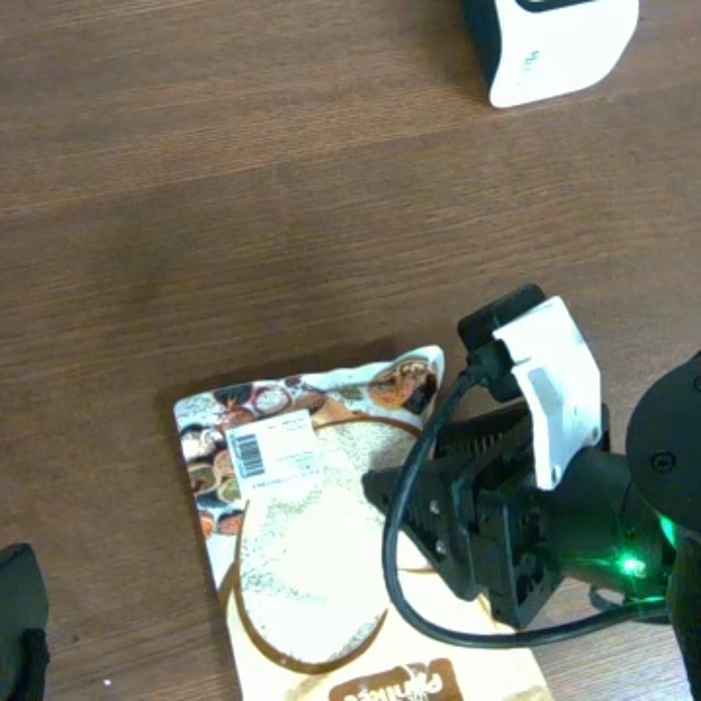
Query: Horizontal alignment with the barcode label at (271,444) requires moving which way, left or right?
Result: Left.
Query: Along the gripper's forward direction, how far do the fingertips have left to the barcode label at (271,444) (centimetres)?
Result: 22.7 cm.
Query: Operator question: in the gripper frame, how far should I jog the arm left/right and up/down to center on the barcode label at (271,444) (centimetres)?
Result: Left: 5.1 cm / down: 13.3 cm.
